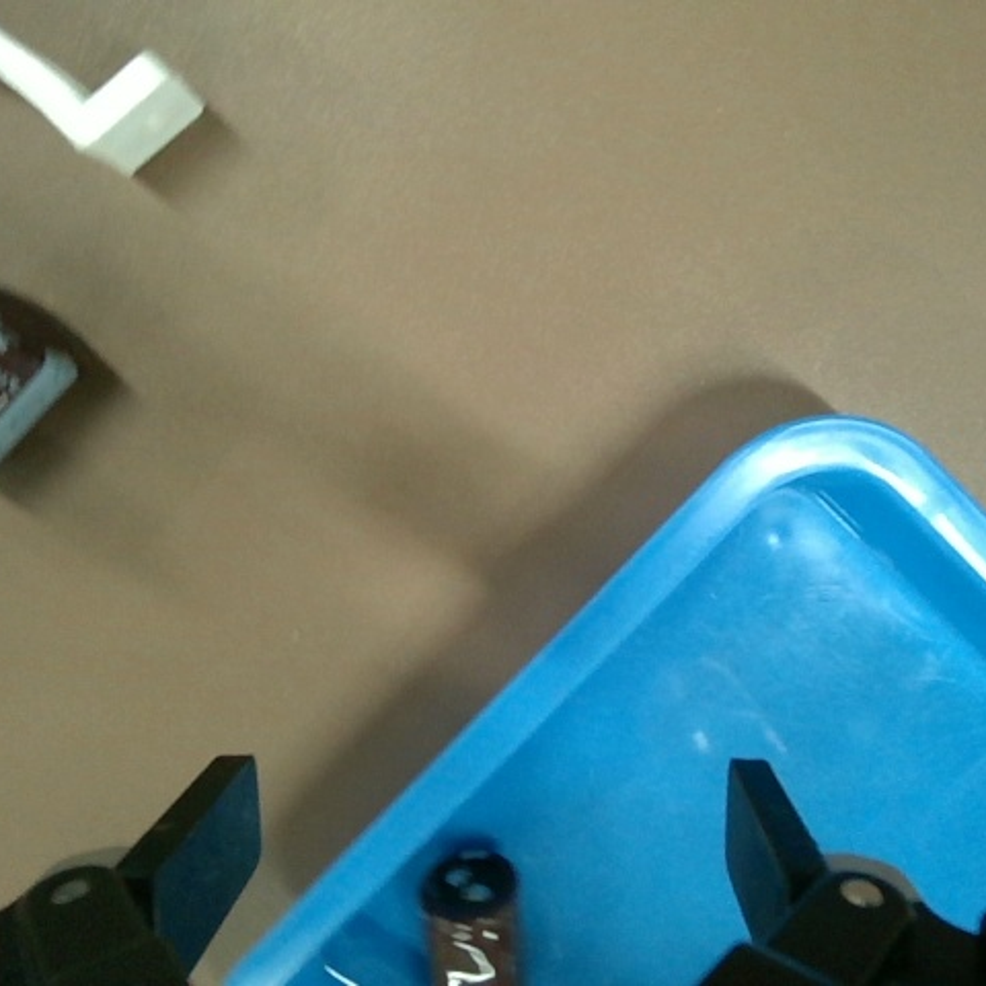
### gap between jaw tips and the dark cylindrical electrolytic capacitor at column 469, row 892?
The gap is 8.3 centimetres.

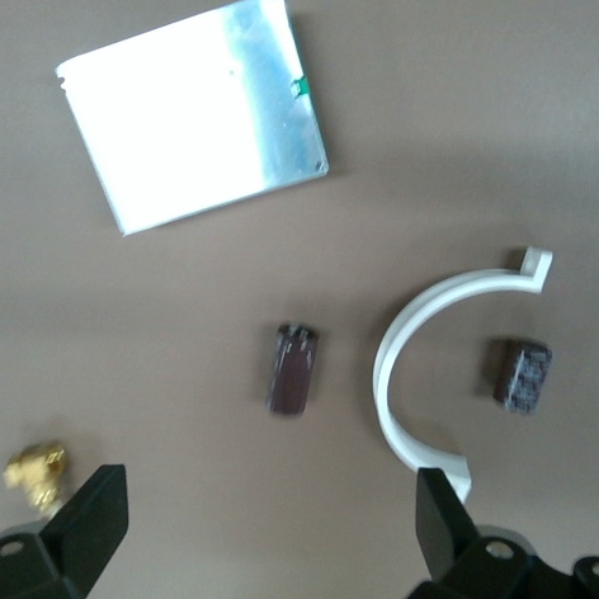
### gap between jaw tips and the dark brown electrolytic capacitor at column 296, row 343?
The gap is 17.6 centimetres.

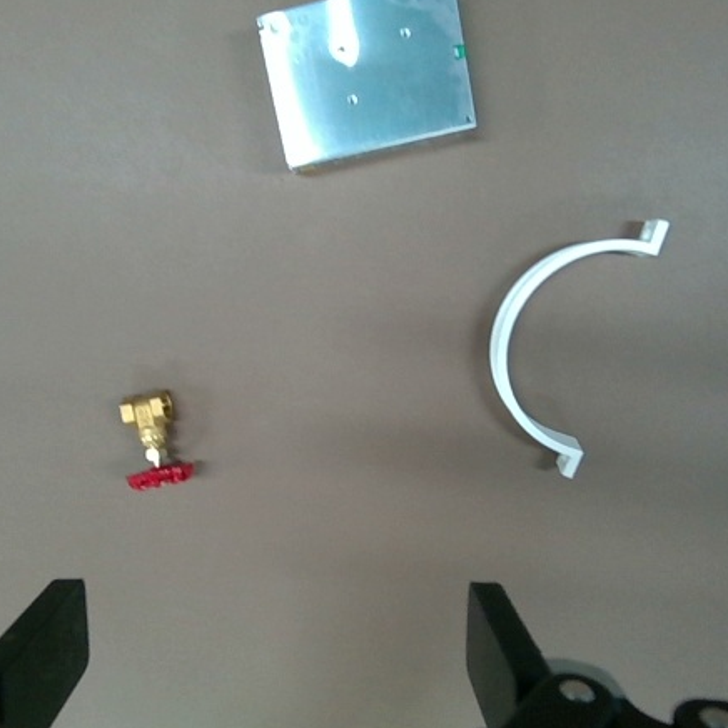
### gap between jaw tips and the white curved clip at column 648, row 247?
The gap is 41.0 centimetres.

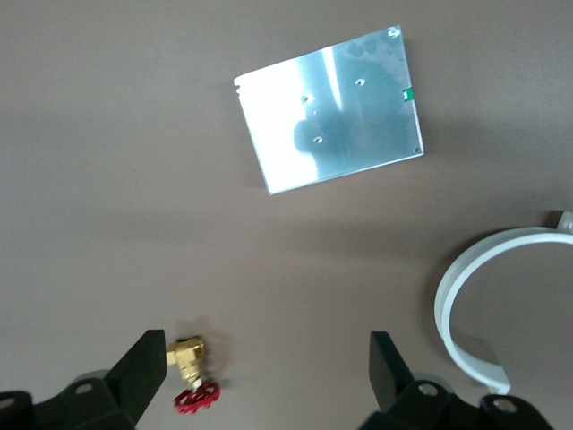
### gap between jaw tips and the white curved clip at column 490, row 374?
The gap is 29.4 centimetres.

